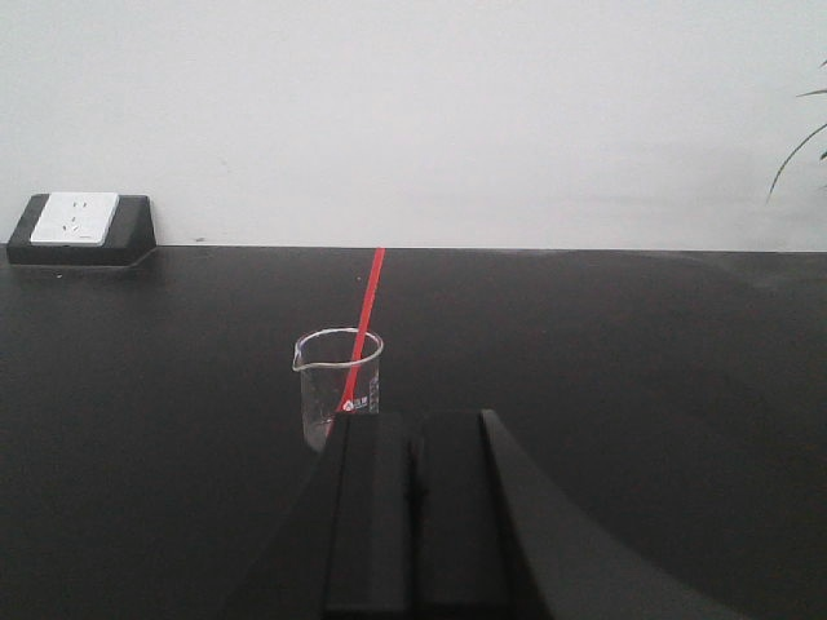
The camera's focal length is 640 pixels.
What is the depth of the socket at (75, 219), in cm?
76.3
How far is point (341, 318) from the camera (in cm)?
64.1
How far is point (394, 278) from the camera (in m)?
0.76
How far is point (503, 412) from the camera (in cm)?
48.1
